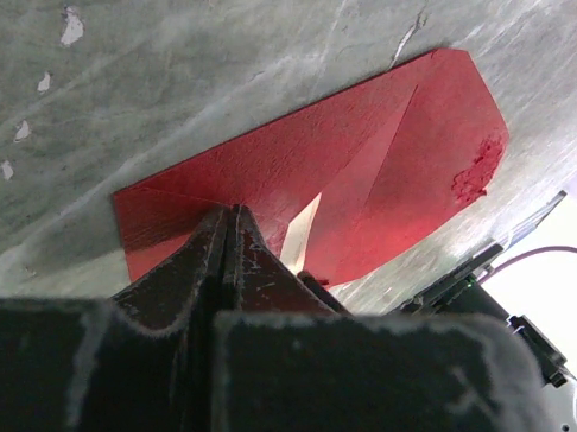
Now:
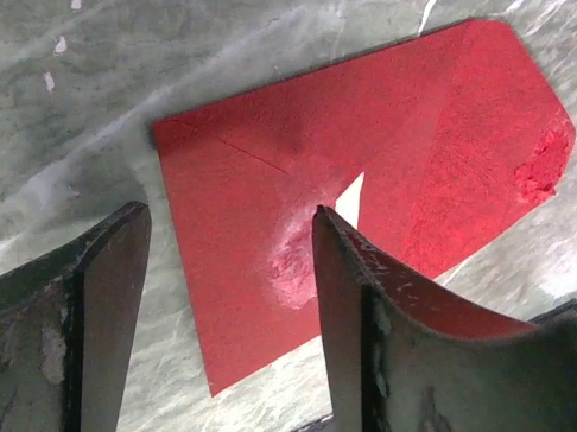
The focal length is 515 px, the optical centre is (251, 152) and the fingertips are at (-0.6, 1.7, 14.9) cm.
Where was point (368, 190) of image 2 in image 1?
[321, 210]
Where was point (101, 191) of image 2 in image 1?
[60, 266]
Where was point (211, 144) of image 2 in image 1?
[175, 200]
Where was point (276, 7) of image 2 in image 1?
[262, 61]
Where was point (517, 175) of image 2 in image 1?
[455, 181]
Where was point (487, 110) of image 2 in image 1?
[436, 127]
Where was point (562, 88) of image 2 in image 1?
[497, 96]
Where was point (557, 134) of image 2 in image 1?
[494, 143]
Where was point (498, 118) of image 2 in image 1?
[444, 133]
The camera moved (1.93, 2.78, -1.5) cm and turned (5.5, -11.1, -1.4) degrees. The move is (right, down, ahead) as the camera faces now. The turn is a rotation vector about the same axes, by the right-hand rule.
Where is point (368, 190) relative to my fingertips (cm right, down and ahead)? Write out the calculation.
In image 1: (321, 210)
Lens distortion: small
Corrected for the turn = (321, 210) rotated by (-5.5, 11.1, 1.4) degrees = (427, 268)
Disparity in y = 268 - 190 = 78 px
Pixels from centre = 268 - 152 = 116 px
Depth = (focal length * move down - pixels from centre * move ahead) / disparity = (515 * 2.78 - 116 * (-1.5)) / 78 = (1431.7 - (-174)) / 78 = 1605.7 / 78 = 20.6 cm
Right of the camera = (x - centre x) * depth / focal length = (368 - 251) * 20.6 / 515 = 4.7 cm
Down from the camera = (y - centre y) * depth / focal length = (190 - 152) * 20.6 / 515 = 1.5 cm
Offset = (right, down, depth) - fingertips = (4.7, 1.5, 20.6) - (-0.6, 1.7, 14.9) = (5.3, -0.2, 5.7) cm
Between the fingers? no
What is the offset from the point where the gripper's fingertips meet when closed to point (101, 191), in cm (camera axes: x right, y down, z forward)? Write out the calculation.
In image 1: (60, 266)
Lens distortion: small
Corrected for the turn = (60, 266) rotated by (-5.5, 11.1, 1.4) degrees = (161, 308)
Disparity in y = 308 - 191 = 117 px
Pixels from centre = 308 - 152 = 156 px
Depth = (focal length * move down - pixels from centre * move ahead) / disparity = (515 * 2.78 - 156 * (-1.5)) / 117 = (1431.7 - (-234)) / 117 = 1665.7 / 117 = 14.2 cm
Right of the camera = (x - centre x) * depth / focal length = (101 - 251) * 14.2 / 515 = -4.1 cm
Down from the camera = (y - centre y) * depth / focal length = (191 - 152) * 14.2 / 515 = 1.1 cm
Offset = (right, down, depth) - fingertips = (-4.1, 1.1, 14.2) - (-0.6, 1.7, 14.9) = (-3.5, -0.6, -0.7) cm
Between the fingers? maybe
